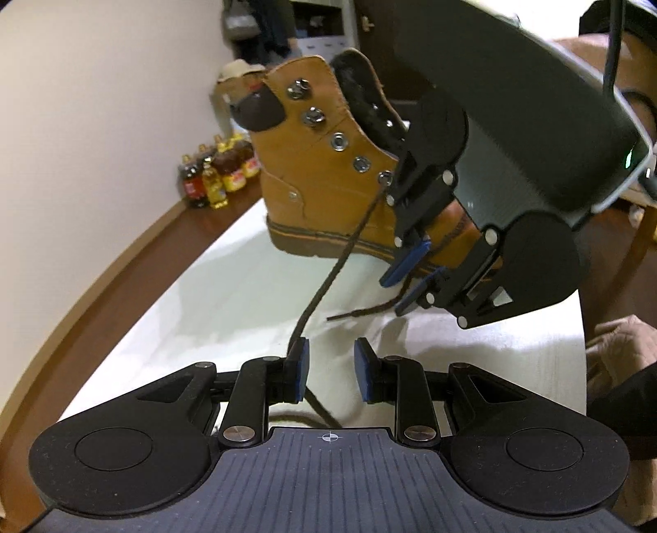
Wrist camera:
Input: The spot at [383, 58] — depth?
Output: 120.4 in from the camera.
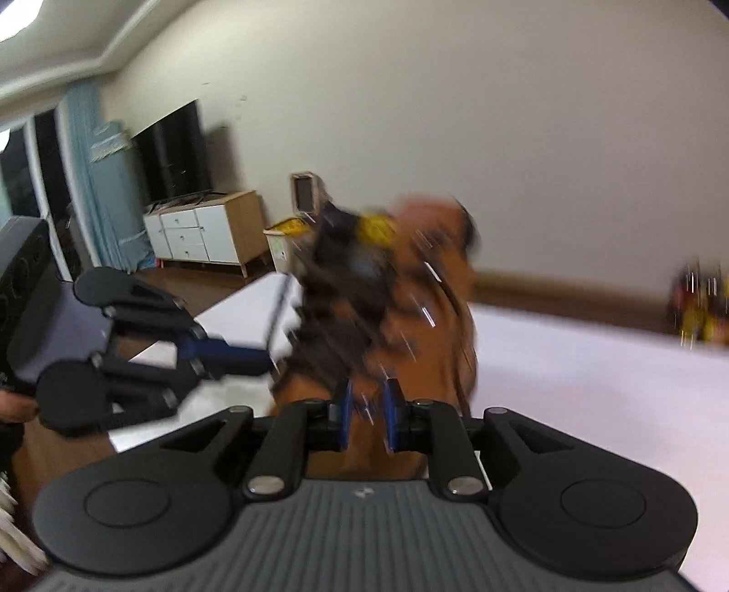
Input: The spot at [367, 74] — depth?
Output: 61.1 in from the camera.
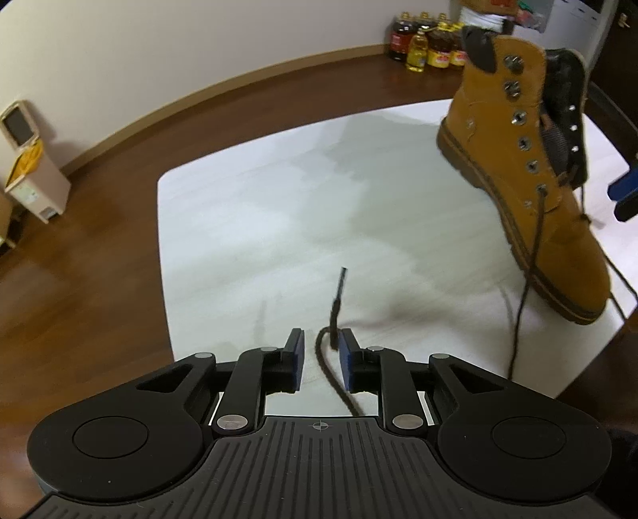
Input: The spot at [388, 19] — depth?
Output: 55.5 in from the camera.
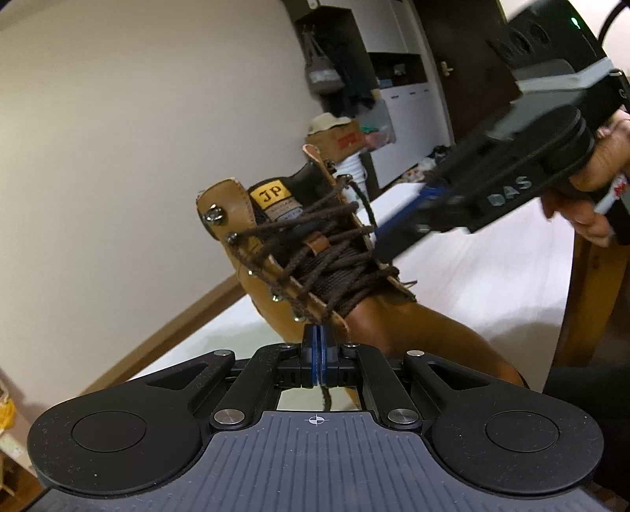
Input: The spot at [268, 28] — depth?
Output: 71.9 in from the camera.
